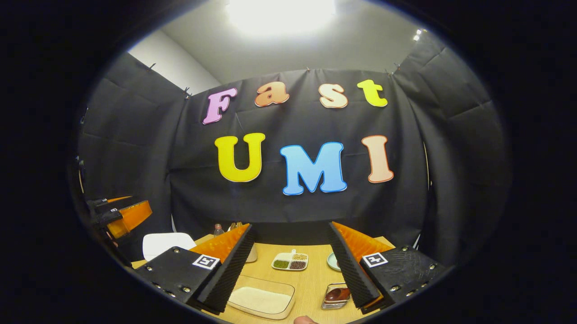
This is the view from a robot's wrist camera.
Query: Given the spot at (213, 157) and the spot at (367, 256), return the one farther from the camera.
Result: The spot at (213, 157)
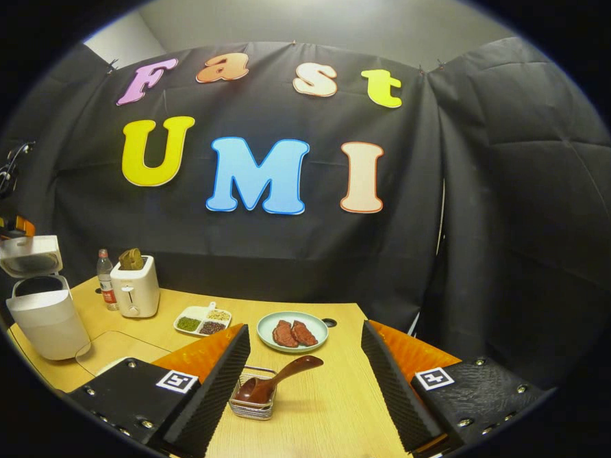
Query: Given the white toaster at (134, 285) and the dark wooden spoon at (277, 380), return the one farther from the camera.
Result: The white toaster
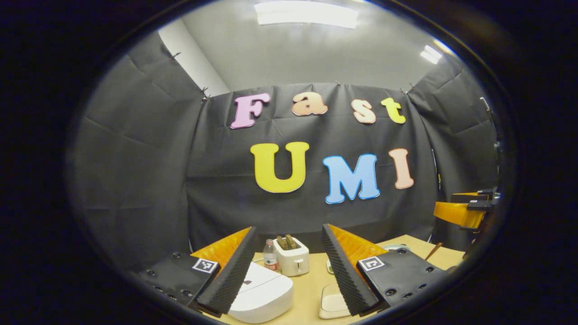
Query: Given the spot at (332, 157) and the spot at (226, 90), return the one farther from the camera.
Result: The spot at (226, 90)
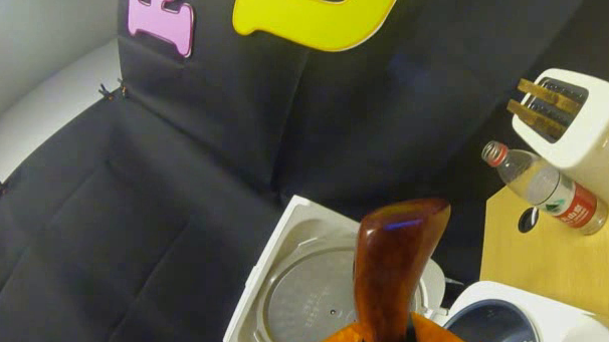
Query: Given the spot at (325, 179) and the spoon at (391, 285), return the one farther from the camera.
Result: The spot at (325, 179)
